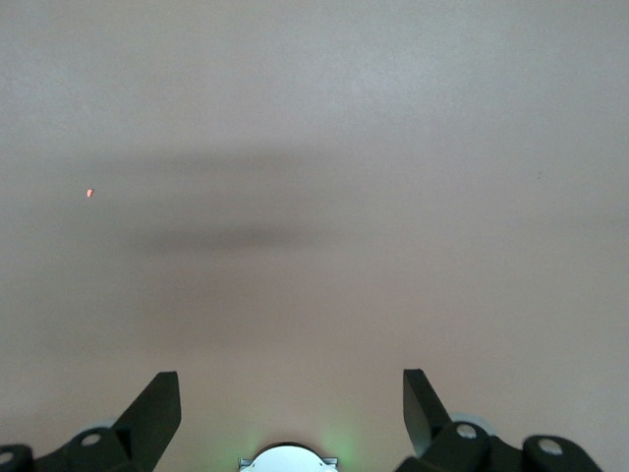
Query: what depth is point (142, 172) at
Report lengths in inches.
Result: 21.3
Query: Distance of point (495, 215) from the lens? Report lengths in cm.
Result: 56.3
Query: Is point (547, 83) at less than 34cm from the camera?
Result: no
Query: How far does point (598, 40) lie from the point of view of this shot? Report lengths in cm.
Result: 48.9
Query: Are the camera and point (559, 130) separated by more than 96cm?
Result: no
